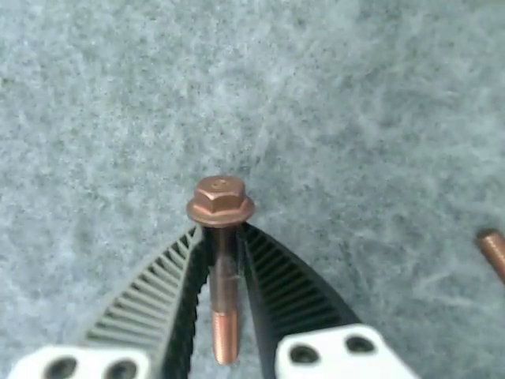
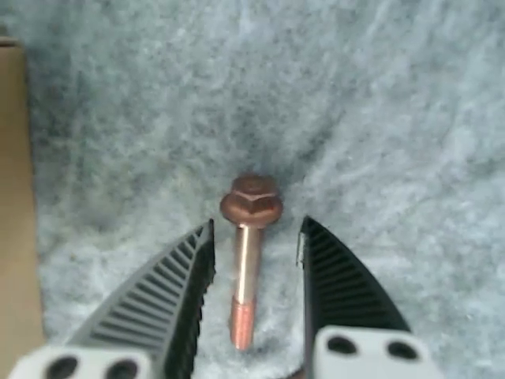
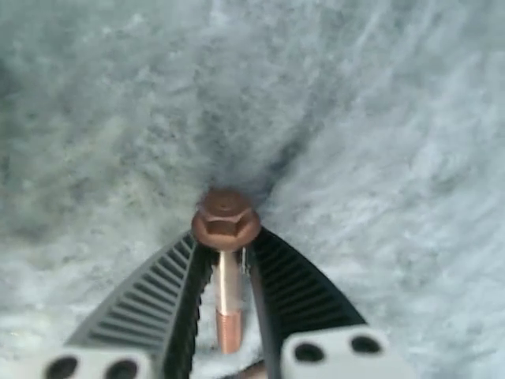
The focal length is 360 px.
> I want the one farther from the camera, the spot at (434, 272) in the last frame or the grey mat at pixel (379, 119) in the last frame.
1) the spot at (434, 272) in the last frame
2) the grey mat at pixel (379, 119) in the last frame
1
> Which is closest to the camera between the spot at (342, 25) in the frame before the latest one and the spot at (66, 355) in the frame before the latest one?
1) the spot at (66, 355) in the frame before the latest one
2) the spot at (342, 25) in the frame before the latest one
1
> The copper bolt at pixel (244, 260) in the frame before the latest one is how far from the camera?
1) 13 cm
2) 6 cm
1
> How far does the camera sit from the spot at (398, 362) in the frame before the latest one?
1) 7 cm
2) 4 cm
1
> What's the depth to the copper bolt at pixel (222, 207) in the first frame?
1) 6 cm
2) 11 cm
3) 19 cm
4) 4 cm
2
